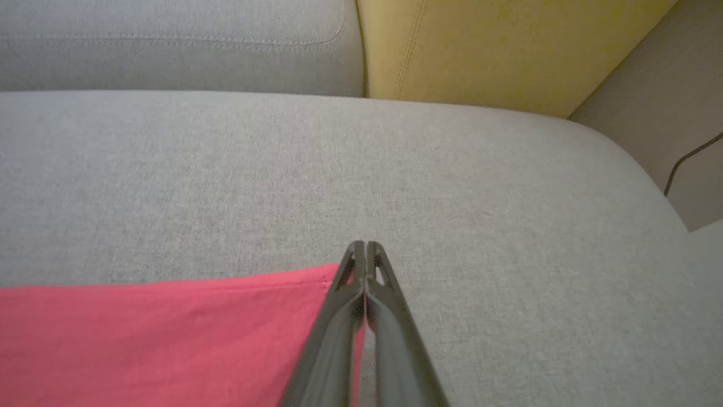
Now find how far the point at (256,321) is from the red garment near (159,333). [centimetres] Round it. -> approx 4cm
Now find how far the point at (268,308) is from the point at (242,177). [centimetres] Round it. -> approx 9cm
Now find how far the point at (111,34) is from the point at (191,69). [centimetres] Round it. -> approx 9cm
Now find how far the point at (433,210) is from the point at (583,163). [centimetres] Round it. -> approx 18cm
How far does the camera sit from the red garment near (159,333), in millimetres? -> I'd estimate 121mm.
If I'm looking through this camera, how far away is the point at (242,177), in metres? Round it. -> About 0.18m.
